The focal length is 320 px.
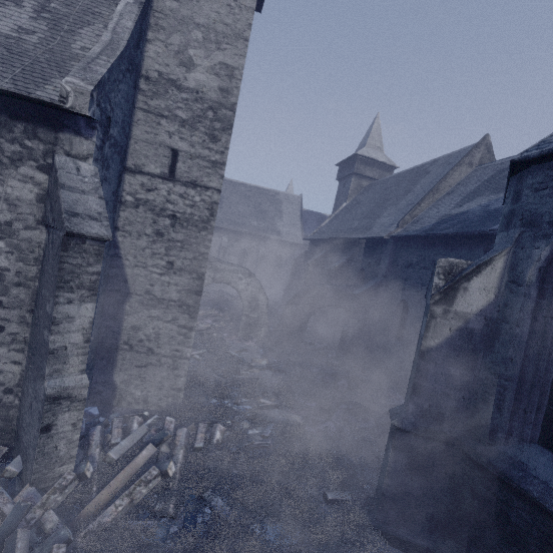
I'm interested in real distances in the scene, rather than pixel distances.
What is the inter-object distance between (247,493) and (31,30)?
33.5ft

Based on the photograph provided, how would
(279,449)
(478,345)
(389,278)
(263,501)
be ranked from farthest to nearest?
(389,278), (279,449), (263,501), (478,345)

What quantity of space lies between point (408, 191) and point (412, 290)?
7.84m

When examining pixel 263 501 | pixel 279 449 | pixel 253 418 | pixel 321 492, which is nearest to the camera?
pixel 263 501

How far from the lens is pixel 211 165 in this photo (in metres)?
8.88

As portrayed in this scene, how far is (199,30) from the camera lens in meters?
8.44

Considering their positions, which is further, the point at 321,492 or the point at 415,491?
the point at 321,492

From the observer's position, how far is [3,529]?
4.46 metres

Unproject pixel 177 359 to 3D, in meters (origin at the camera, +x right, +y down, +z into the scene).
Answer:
(-2.86, 2.39, 9.26)

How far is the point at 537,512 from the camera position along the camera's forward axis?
15.1 feet

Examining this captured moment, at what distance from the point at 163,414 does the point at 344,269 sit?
14.9m

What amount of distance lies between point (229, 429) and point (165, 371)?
8.26 feet

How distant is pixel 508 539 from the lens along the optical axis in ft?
16.1

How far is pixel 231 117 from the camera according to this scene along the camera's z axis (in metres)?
8.85

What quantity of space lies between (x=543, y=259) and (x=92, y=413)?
1044cm

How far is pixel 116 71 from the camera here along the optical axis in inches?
258

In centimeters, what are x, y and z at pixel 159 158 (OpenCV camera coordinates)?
(-312, -315, 857)

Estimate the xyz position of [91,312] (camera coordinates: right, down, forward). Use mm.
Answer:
(-3181, 612, 5504)

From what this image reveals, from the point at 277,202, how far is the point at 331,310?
22.2m

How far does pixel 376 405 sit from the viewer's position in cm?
1136

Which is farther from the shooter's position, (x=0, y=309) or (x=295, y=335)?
(x=295, y=335)

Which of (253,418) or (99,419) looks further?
(253,418)

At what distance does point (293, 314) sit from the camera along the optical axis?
1745cm
